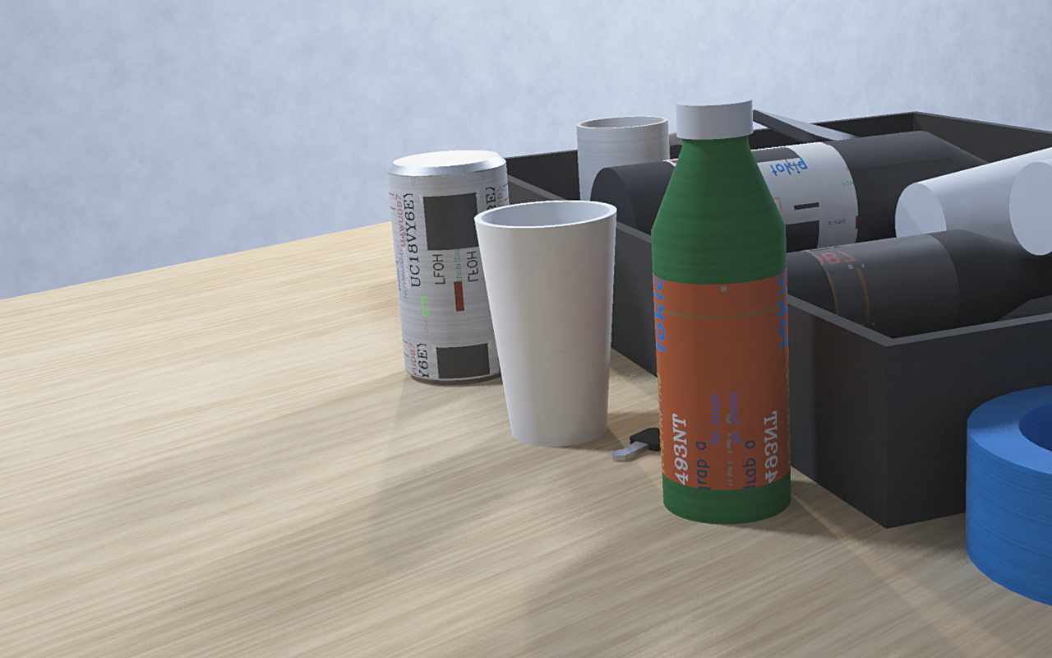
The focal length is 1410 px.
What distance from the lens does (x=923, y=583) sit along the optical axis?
0.51 m

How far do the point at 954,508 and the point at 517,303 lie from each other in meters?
0.21

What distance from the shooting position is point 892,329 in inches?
29.71

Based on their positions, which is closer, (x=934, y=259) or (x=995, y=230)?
(x=934, y=259)

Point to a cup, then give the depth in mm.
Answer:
(551, 315), 651 mm

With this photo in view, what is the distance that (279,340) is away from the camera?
0.90m

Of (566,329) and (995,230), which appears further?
(995,230)

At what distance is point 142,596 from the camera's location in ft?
1.78

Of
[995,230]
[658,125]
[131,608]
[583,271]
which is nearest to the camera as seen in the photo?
[131,608]

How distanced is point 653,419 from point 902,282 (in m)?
0.16

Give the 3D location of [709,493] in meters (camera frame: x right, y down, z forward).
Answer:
(0.074, 0.067, 0.570)

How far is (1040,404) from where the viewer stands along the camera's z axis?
1.781ft

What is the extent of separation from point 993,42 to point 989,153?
3.35 meters

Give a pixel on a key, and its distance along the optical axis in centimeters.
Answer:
(639, 444), 66.1 centimeters

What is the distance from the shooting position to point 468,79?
3.27 m

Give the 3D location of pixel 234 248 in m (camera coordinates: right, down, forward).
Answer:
(-0.627, -0.173, 3.036)

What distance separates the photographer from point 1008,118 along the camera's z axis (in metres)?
4.31

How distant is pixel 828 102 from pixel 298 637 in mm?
3588

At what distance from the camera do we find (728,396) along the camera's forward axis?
1.828 ft
